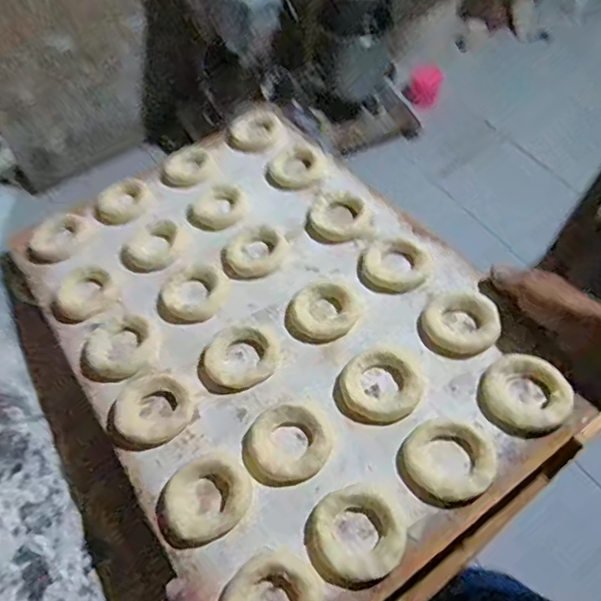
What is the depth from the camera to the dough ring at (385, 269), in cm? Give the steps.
Edges: (358, 265), (430, 265)
Physical size across the line of sight ≈ 7.9 cm
Size in pixels = 430 - 358 = 72 px
Focal length ≈ 540 px
Distance from the camera = focal length * physical size / size in pixels = 540 * 7.9 / 72 = 59.2 cm
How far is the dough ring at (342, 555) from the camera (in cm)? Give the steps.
Edges: (355, 485), (355, 588)
Physical size across the line of sight ≈ 8.3 cm
Size in pixels = 588 - 485 = 103 px
Distance from the camera = focal length * physical size / size in pixels = 540 * 8.3 / 103 = 43.5 cm
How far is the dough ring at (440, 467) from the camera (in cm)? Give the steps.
Edges: (396, 463), (498, 463)
Physical size across the line of sight ≈ 8.6 cm
Size in pixels = 498 - 396 = 102 px
Distance from the camera = focal length * physical size / size in pixels = 540 * 8.6 / 102 = 45.5 cm
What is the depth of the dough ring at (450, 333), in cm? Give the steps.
Edges: (418, 325), (501, 325)
Physical size across the line of sight ≈ 8.3 cm
Size in pixels = 501 - 418 = 83 px
Distance from the camera = focal length * physical size / size in pixels = 540 * 8.3 / 83 = 54.0 cm
